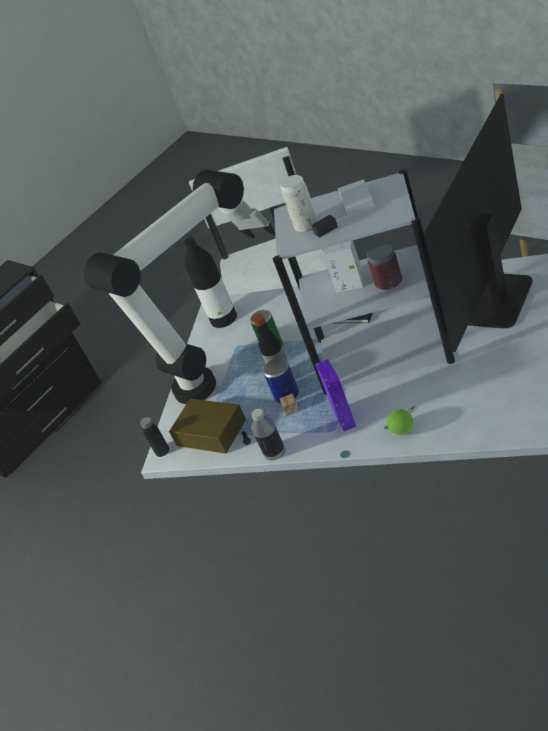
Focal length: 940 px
3D distance between the box at (356, 198) and the jar at (384, 267) ... 0.19m
depth at the block at (289, 405) ... 2.55m
which farther the spot at (86, 347) vs the spot at (330, 400) ... the spot at (86, 347)
